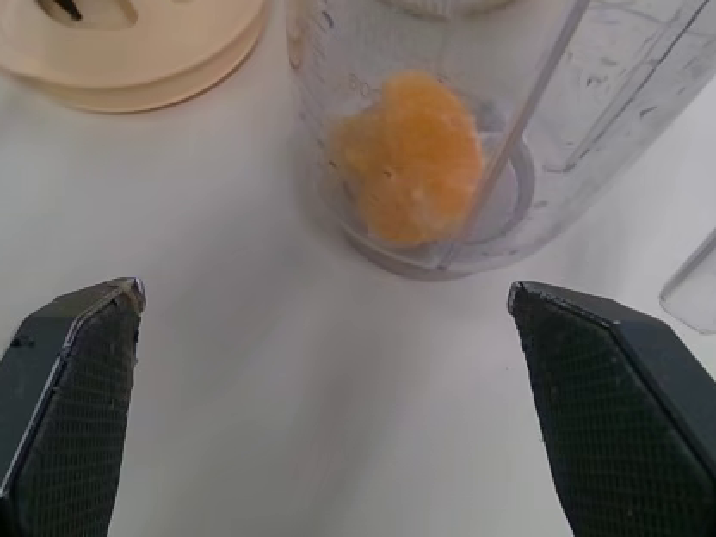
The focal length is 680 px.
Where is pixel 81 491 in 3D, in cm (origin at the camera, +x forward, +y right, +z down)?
(6.9, -2.9, 2.4)

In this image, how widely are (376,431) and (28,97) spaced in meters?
0.188

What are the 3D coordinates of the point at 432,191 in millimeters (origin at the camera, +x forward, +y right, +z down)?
(191, 20, -21)

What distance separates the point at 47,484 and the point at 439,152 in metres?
0.137

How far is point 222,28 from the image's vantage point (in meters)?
0.266

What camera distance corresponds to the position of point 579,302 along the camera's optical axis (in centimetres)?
9.1

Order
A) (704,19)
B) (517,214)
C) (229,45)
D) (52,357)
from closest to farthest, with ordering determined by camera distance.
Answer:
(52,357), (704,19), (517,214), (229,45)

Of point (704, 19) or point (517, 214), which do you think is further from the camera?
point (517, 214)

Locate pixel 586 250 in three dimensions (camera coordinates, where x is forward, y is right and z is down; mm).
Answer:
(240, 77, -6)

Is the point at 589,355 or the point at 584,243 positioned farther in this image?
the point at 584,243

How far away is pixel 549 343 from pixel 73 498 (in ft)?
0.205

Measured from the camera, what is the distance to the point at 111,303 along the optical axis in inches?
3.33

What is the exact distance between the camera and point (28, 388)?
6.3 cm

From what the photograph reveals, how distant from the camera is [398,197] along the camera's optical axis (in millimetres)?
198

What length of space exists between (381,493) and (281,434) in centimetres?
3.2

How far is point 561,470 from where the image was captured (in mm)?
89

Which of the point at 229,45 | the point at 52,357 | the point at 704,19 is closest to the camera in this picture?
the point at 52,357

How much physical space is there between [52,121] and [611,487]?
0.242m

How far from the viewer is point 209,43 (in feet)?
0.855

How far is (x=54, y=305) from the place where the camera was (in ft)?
0.266

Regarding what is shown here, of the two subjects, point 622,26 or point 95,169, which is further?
point 95,169

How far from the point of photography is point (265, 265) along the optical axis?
22.7cm

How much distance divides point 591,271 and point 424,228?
6.7 cm
